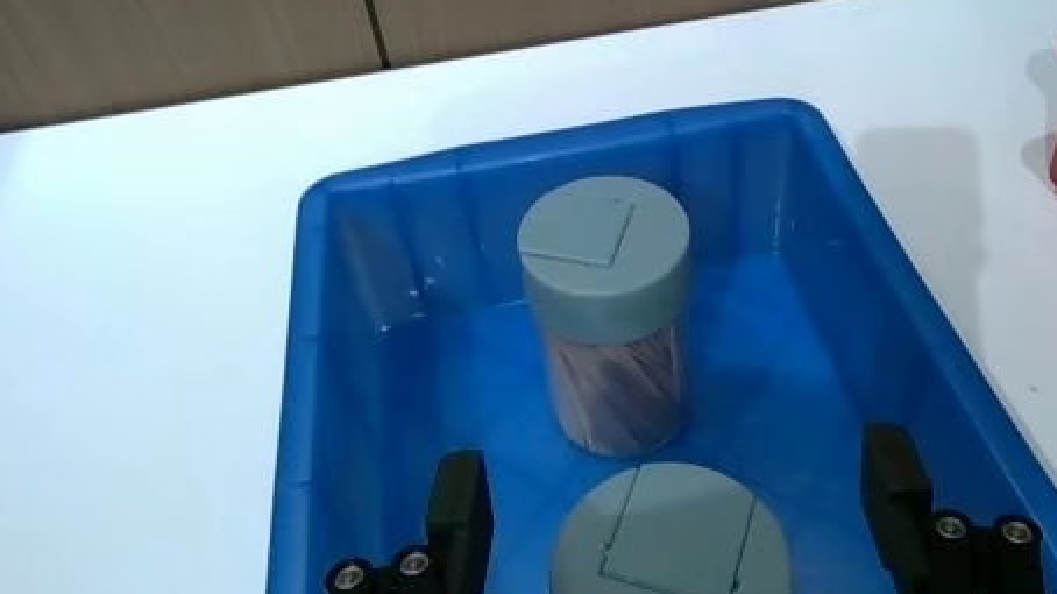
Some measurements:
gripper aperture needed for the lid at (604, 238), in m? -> Approx. 0.045 m.
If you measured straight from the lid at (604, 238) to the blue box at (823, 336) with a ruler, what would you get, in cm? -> Approx. 10.9 cm.
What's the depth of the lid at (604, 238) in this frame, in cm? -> Approx. 25.4 cm.
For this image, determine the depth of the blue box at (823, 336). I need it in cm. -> Approx. 32.3 cm.
